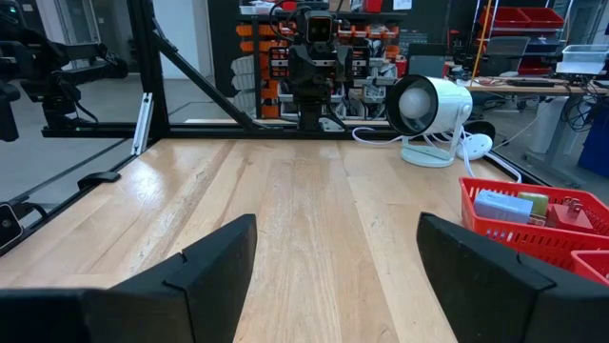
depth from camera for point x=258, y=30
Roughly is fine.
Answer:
About 244 cm from the camera.
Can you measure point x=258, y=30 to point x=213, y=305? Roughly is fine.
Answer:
About 267 cm, straight-line.
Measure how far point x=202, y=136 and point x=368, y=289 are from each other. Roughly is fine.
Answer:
55 cm
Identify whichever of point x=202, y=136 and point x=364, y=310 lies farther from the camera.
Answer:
Point x=202, y=136, I'd say.
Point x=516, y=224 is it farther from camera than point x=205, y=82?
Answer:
no
